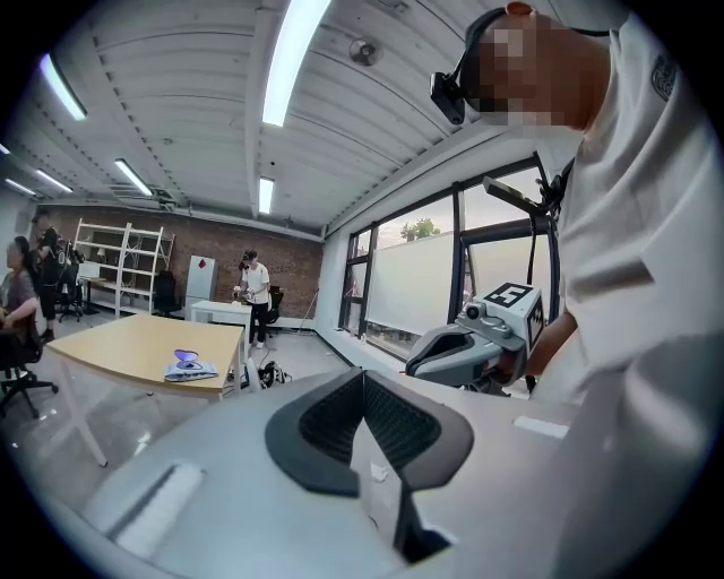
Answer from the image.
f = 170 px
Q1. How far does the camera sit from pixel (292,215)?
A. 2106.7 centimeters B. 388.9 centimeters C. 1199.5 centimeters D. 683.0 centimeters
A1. B.

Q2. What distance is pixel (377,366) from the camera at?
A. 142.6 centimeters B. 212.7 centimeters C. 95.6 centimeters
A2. B.

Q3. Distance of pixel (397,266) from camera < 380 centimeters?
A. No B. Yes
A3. B.

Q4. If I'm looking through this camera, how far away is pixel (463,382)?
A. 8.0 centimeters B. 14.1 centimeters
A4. B.

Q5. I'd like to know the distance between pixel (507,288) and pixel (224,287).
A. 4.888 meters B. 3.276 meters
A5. A.

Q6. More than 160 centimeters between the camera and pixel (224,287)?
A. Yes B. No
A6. A.

